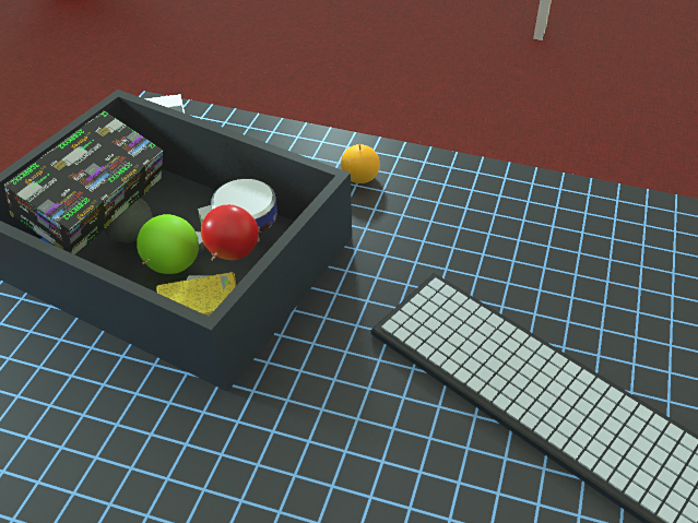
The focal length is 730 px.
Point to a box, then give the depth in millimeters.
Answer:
(84,182), 940 millimeters

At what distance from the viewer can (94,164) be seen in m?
0.959

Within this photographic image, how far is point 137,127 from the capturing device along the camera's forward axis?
3.705ft

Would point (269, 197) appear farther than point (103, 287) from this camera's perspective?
Yes

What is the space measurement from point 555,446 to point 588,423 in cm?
5.1

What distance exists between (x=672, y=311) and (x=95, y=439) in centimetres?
73.7

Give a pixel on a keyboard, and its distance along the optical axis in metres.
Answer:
(563,408), 0.832 metres

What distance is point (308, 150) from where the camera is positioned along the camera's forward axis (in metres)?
1.200

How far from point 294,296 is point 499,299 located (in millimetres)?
274

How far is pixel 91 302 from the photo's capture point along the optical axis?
0.913m

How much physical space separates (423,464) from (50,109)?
2284mm

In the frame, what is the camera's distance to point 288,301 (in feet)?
3.104

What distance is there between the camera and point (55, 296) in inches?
37.71

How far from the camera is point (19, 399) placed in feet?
2.907

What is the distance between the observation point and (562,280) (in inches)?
39.04

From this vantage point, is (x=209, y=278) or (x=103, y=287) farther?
(x=209, y=278)

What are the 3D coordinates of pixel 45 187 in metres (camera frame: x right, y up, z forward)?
(-0.372, 0.091, 0.923)

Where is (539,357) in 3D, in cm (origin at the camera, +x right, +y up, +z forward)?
(23.3, -11.8, 88.3)
